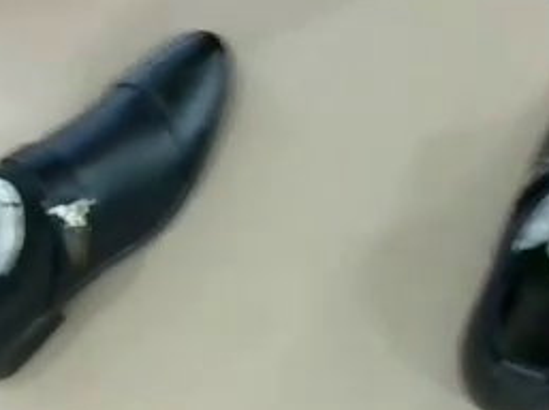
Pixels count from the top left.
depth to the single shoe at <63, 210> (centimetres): 43.1
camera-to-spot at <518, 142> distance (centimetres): 46.7
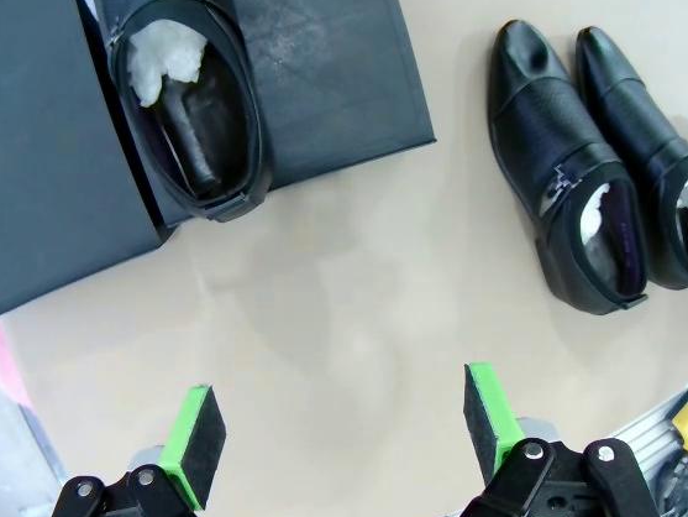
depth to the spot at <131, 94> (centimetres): 22.7
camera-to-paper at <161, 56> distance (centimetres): 23.1
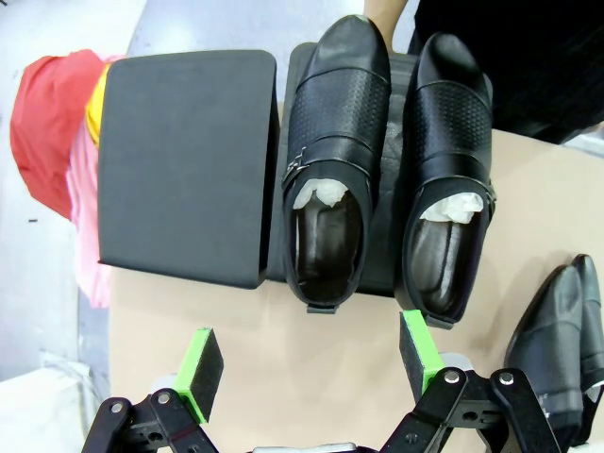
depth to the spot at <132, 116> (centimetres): 34.4
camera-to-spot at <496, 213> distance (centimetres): 40.3
